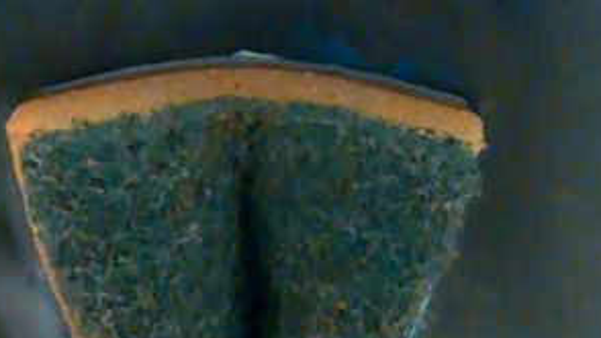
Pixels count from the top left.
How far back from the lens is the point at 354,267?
8.2 cm
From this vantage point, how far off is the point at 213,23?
9.2 cm
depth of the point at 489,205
10.0 cm
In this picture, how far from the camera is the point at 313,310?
8.1 cm
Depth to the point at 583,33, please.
9.8 cm
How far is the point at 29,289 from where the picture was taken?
9.4 cm
